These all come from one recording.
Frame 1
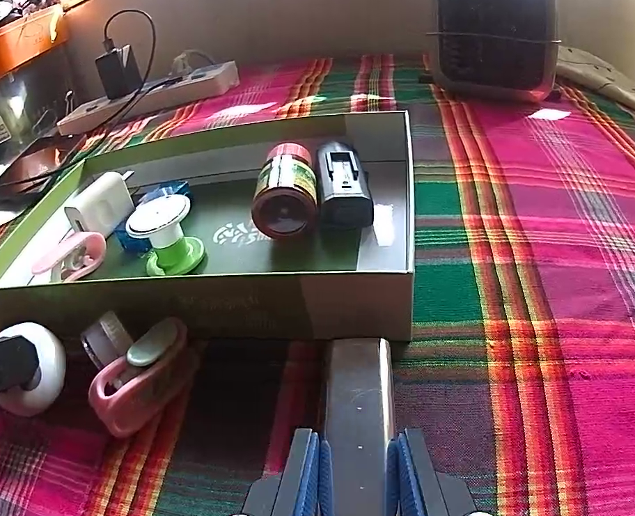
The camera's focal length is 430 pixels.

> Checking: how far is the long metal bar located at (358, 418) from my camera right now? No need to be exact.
119 mm
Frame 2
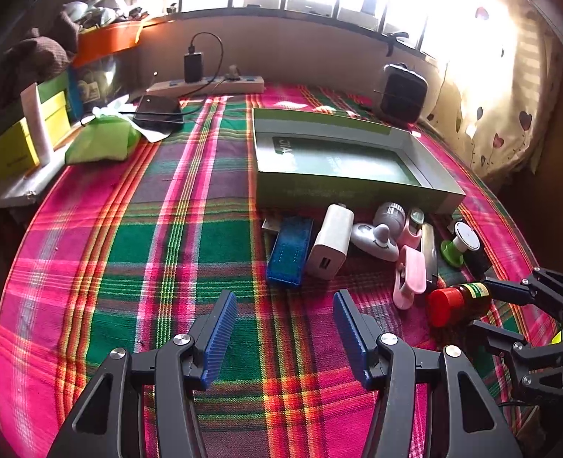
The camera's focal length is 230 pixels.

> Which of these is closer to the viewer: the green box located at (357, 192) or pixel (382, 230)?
Pixel (382, 230)
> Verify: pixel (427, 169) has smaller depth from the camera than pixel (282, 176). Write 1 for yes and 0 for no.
0
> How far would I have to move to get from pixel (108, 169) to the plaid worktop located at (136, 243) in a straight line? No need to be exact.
135 mm
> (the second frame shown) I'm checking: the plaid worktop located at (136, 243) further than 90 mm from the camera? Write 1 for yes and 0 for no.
1
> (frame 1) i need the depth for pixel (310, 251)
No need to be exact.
210 mm
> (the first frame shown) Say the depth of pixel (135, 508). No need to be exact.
121 mm
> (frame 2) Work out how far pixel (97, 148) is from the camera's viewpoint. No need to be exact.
188 mm
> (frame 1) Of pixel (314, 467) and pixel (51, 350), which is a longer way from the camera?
Pixel (51, 350)
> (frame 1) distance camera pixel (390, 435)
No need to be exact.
114 mm
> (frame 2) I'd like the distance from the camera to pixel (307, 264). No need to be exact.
146 mm
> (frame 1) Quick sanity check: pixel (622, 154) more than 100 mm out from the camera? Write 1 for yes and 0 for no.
1
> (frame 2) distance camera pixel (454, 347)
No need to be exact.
60 mm
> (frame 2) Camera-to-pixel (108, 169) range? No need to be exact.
205 mm
